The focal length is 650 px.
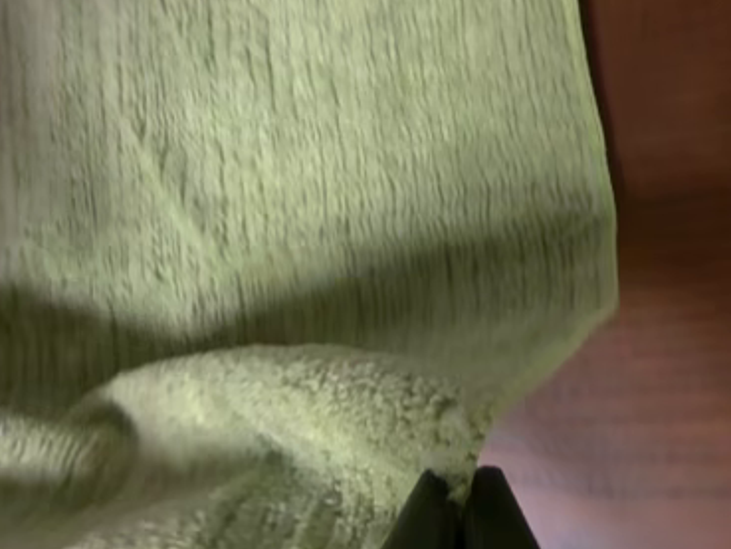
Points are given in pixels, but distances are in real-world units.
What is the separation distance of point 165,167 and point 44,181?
0.169ft

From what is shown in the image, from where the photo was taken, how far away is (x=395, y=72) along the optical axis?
0.652ft

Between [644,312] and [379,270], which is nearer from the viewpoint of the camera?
[644,312]

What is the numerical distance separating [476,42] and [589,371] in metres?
0.102

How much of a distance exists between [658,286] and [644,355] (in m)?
0.019

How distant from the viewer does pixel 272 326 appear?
0.210 meters

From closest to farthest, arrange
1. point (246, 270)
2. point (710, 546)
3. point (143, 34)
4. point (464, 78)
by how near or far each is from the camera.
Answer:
point (710, 546), point (464, 78), point (246, 270), point (143, 34)

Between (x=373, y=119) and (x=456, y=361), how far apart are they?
0.257ft

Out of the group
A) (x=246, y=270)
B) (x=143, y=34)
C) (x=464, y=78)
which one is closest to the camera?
(x=464, y=78)

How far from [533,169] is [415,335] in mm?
60

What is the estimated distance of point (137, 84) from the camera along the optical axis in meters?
0.234

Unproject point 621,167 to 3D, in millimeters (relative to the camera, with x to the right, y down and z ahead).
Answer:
(71, -30, 170)

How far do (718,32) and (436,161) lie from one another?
8.5cm

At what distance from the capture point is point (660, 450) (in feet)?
0.529

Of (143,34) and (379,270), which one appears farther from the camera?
(143,34)

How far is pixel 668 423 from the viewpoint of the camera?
0.161 meters

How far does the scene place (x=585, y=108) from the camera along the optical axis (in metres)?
0.175

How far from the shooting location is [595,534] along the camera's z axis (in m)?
0.167

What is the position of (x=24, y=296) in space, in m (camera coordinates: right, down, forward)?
(-0.120, 0.008, 0.247)

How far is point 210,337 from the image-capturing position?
217 millimetres

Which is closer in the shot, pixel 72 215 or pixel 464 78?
pixel 464 78

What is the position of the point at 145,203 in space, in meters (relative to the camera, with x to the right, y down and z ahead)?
(-0.073, -0.024, 0.229)

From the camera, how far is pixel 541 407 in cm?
17.6
